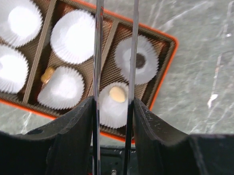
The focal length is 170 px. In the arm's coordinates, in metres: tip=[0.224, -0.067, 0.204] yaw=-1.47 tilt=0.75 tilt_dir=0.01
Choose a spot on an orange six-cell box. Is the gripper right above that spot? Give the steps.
Orange six-cell box: pixel (170, 59)
Going straight down, the gripper lands at: (111, 76)
Offset right in the image ≈ 0.096 m
Offset up in the image ≈ 0.033 m
Image right, in the arm's axes = (cos(yaw), sin(yaw)) = (cos(-1.47), sin(-1.47)) = (0.101, -0.995)
Image up, in the arm's axes = (-sin(yaw), cos(yaw)) = (0.995, 0.101)
Move = offset right * image right + offset up * image up = 0.096 * (0.101, -0.995) + 0.033 * (0.995, 0.101) = (0.043, -0.092) m
Goal = tip + move = (0.224, -0.067) + (0.043, -0.092) = (0.267, -0.159) m
Distance to move = sqrt(0.043^2 + (-0.092)^2) = 0.102 m
Lined up (within 0.02 m)? 0.102 >= 0.02, so no
